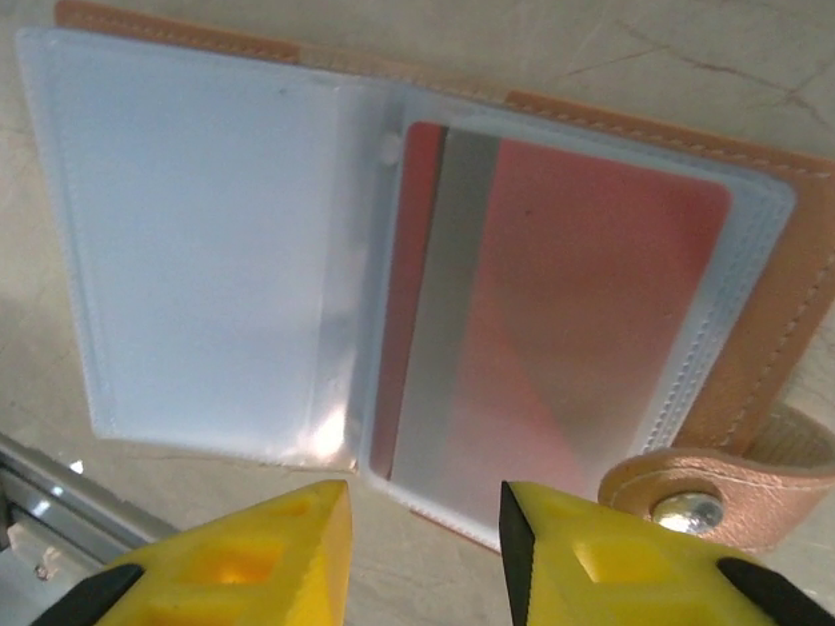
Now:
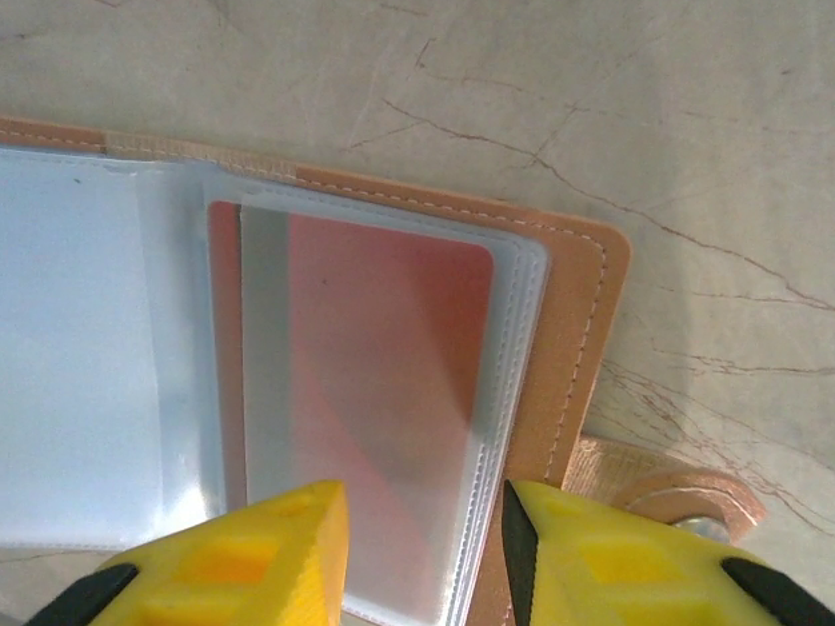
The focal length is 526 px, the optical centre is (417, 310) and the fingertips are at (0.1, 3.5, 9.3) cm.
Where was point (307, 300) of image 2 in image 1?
[503, 232]
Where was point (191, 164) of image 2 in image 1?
[391, 82]
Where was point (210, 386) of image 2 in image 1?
[380, 312]
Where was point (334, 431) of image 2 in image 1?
[504, 369]
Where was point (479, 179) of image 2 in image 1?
[717, 115]
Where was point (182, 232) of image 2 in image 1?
[371, 152]
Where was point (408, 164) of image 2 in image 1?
[634, 95]
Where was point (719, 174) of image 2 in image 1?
out of view
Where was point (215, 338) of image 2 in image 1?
[395, 263]
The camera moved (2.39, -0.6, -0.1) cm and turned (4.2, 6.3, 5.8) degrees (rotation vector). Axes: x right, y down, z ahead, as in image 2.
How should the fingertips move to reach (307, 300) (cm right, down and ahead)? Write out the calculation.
Same point in image 1: (503, 232)
Lens distortion: small
Without the rotation = (503, 232) rotated by (-4.2, -6.3, -5.8) degrees = (438, 266)
Parallax in x = 438 - 307 = 131 px
Pixels from centre = 438 - 417 = 21 px
Depth = (focal length * move right - pixels from centre * move ahead) / parallax = (526 * 2.39 - 21 * (-0.1)) / 131 = (1257.14 - (-2.1)) / 131 = 1259.24 / 131 = 9.6 cm
Right of the camera = (x - centre x) * depth / focal length = (307 - 417) * 9.6 / 526 = -2.0 cm
Down from the camera = (y - centre y) * depth / focal length = (300 - 310) * 9.6 / 526 = -0.2 cm
From the fingertips = (right, down, depth) - fingertips = (-2.0, -0.2, 9.6) - (0.1, 3.5, 9.3) = (-2.1, -3.7, 0.3) cm
Is that point where the fingertips would close? no
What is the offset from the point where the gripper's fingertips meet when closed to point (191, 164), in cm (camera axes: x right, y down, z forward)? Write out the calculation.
Same point in image 1: (391, 82)
Lens distortion: small
Without the rotation = (391, 82) rotated by (-4.2, -6.3, -5.8) degrees = (313, 130)
Parallax in x = 313 - 191 = 122 px
Pixels from centre = 313 - 417 = -104 px
Depth = (focal length * move right - pixels from centre * move ahead) / parallax = (526 * 2.39 - (-104) * (-0.1)) / 122 = (1257.14 - 10.4) / 122 = 1246.74 / 122 = 10.2 cm
Right of the camera = (x - centre x) * depth / focal length = (191 - 417) * 10.2 / 526 = -4.4 cm
Down from the camera = (y - centre y) * depth / focal length = (164 - 310) * 10.2 / 526 = -2.8 cm
From the fingertips = (right, down, depth) - fingertips = (-4.4, -2.8, 10.2) - (0.1, 3.5, 9.3) = (-4.5, -6.3, 0.9) cm
Is that point where the fingertips would close? no
